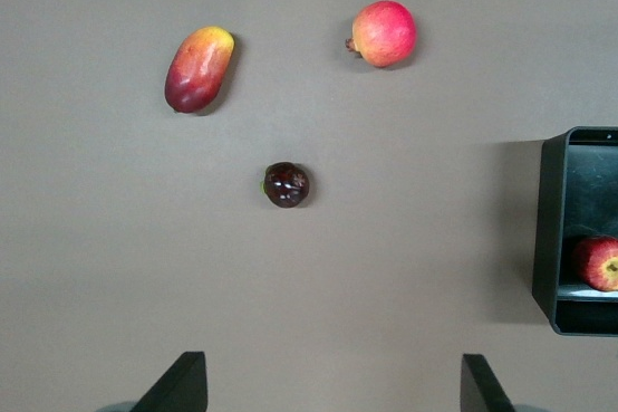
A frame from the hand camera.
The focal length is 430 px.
Prompt: The pinkish-red fruit at (x=383, y=28), relative to the gripper: left side or right side?
Response: The pinkish-red fruit at (x=383, y=28)? right.

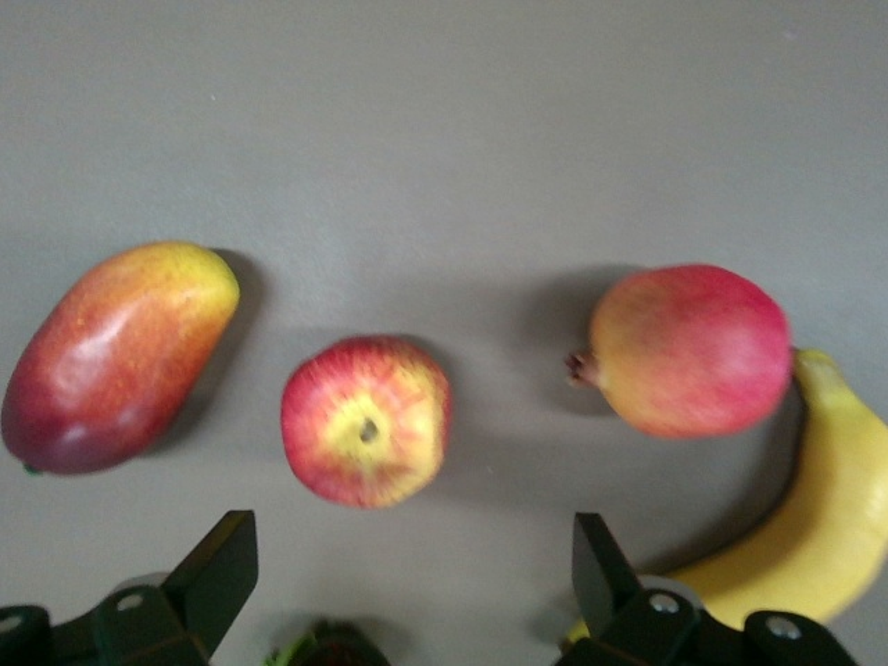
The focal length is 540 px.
Prompt: The pinkish-red fruit at (x=688, y=357), relative to the gripper: left side or right side?
Response: The pinkish-red fruit at (x=688, y=357)? right.

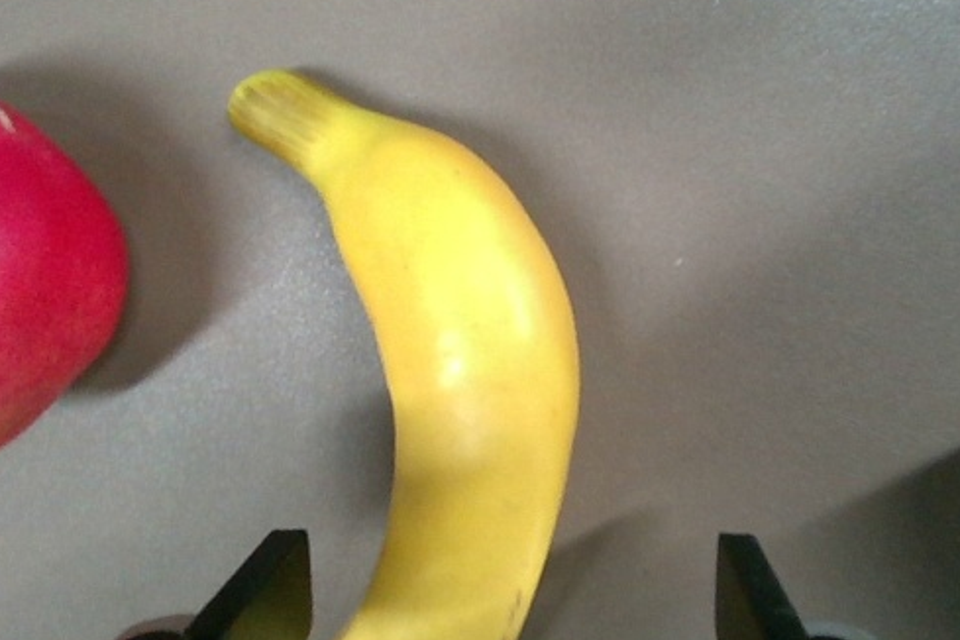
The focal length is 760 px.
Prompt: The pinkish-red fruit, relative to the gripper: left side or right side?
Response: The pinkish-red fruit? left.

